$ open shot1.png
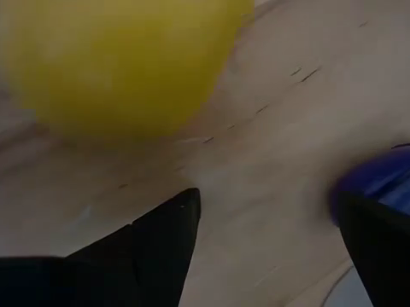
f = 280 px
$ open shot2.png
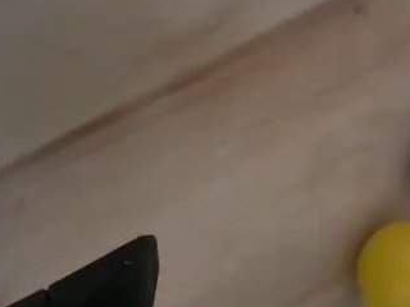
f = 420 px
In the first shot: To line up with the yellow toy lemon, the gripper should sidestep left.
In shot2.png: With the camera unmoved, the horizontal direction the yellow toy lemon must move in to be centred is left.
